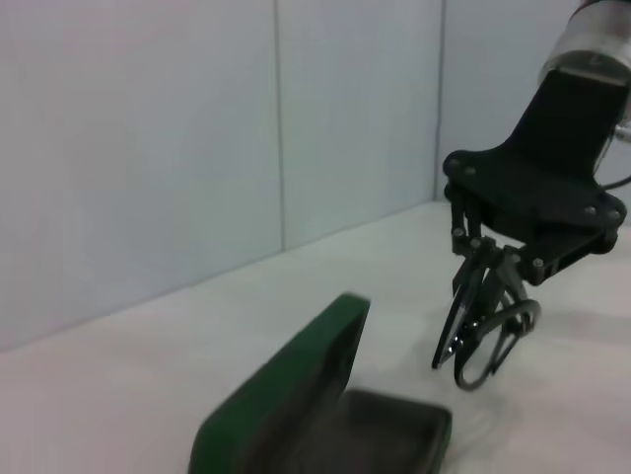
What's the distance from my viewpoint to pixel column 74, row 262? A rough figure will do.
0.47 meters

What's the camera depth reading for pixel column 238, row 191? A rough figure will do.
0.60 meters

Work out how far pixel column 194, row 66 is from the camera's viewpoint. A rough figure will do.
0.52 meters

